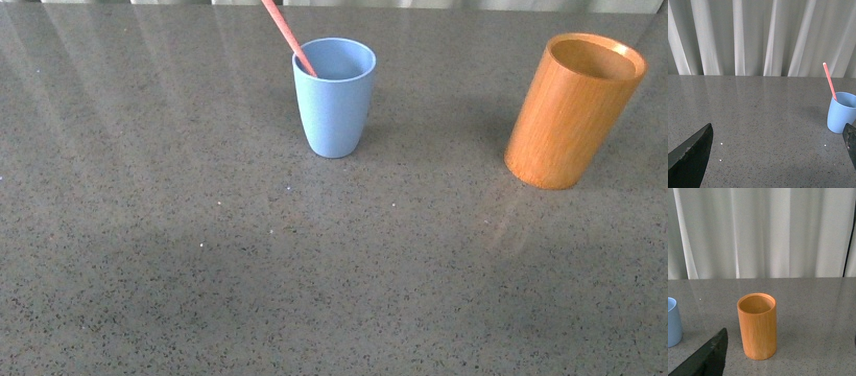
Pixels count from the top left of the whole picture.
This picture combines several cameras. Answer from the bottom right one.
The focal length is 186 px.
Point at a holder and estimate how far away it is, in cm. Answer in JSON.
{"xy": [757, 329], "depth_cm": 35.9}
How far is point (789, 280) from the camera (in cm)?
74.7
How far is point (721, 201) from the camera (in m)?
0.643
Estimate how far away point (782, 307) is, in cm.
58.5
